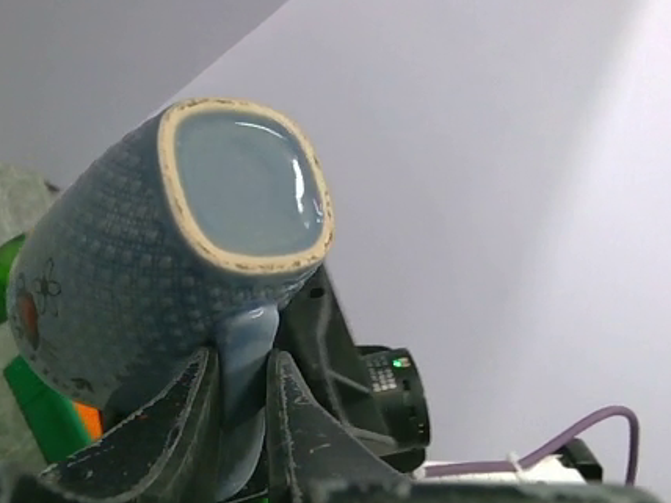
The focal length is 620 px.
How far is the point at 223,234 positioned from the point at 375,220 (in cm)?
75.4

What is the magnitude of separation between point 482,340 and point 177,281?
29.40 inches

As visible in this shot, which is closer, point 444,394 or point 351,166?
point 444,394

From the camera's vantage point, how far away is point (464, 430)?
81.4cm

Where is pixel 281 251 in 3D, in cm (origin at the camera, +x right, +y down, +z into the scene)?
(-1.1, 0.0, 11.9)

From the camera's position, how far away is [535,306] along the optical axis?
0.81 meters

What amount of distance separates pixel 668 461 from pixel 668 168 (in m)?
0.36

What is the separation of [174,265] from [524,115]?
0.80 meters

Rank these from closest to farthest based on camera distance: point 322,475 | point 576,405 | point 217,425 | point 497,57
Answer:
point 322,475 → point 217,425 → point 576,405 → point 497,57

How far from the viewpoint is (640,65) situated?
2.695 feet

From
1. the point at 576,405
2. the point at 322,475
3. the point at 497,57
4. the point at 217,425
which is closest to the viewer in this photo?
the point at 322,475

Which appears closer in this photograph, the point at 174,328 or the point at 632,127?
the point at 174,328

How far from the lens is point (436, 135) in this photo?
86.1 cm

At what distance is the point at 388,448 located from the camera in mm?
271

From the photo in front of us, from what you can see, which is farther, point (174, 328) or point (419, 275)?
point (419, 275)

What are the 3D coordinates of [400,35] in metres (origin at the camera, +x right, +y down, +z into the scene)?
(0.088, -0.300, 0.886)

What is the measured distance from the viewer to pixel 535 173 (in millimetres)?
832

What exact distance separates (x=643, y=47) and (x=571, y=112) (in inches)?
4.42

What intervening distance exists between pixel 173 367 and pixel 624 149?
80.5 centimetres

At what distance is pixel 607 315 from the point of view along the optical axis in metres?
0.80

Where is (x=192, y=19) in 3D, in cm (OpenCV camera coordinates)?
(-19.6, -31.5, 83.6)

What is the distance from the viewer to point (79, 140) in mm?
910

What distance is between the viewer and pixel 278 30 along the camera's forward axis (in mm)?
924
